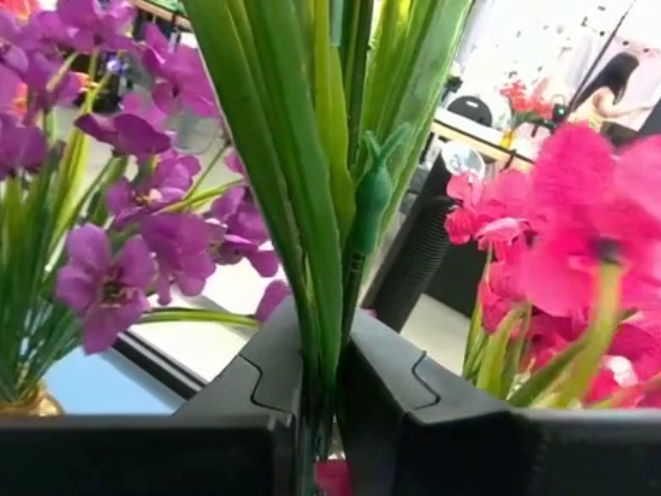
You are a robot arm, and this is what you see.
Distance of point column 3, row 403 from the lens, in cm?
approximately 22.9 cm

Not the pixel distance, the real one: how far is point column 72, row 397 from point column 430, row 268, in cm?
approximately 98.6 cm

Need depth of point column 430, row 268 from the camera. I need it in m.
approximately 1.238 m

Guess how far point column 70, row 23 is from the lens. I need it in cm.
approximately 17.8 cm

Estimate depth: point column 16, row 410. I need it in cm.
approximately 23.1 cm

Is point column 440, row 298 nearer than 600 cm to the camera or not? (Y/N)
Y

